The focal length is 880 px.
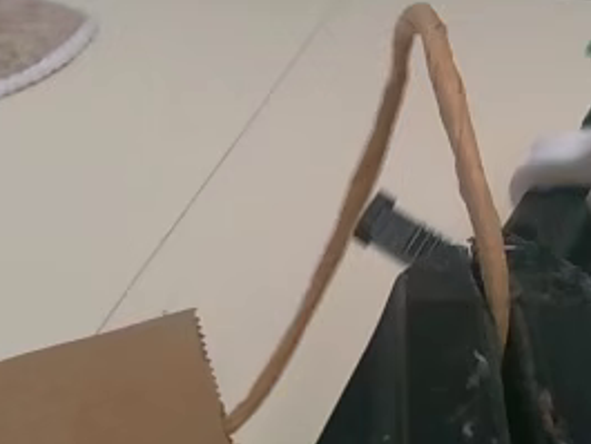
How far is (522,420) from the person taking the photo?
64 mm

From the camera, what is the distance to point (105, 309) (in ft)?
1.290

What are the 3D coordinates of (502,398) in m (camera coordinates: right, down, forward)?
(0.015, 0.013, 0.064)

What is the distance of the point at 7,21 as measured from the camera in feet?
1.995

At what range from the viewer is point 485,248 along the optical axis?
7.8cm

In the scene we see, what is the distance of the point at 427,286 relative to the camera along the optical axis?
0.248 ft

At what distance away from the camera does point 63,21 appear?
1.988 feet

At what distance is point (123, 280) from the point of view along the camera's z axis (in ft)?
1.344

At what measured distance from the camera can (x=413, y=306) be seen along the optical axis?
2.88 inches

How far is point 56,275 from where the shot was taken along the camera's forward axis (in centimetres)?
41.7
